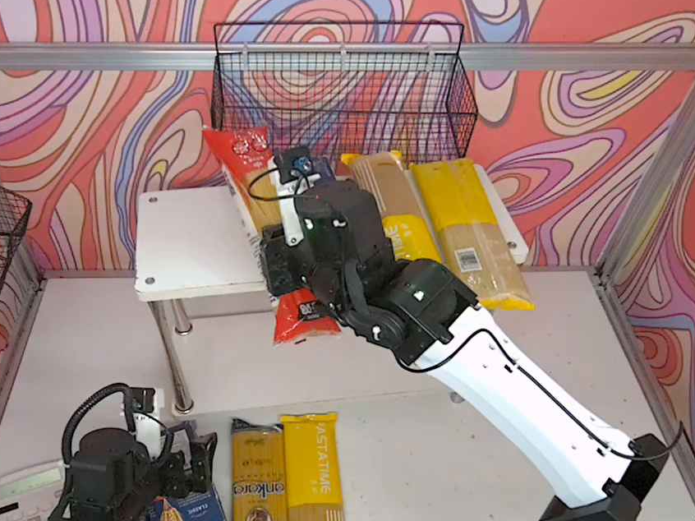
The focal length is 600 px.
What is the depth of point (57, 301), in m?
1.251
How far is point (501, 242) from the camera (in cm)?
75.9
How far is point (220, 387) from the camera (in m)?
0.978
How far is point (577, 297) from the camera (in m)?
1.225
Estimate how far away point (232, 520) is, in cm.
88.9
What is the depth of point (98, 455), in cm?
62.7
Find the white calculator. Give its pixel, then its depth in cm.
(20, 503), 89.1 cm
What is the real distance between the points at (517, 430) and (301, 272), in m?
0.254
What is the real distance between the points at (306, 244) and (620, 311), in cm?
91.5
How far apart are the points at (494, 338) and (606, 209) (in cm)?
87.3
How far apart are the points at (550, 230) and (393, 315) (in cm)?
86.5
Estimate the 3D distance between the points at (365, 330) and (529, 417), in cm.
15.1
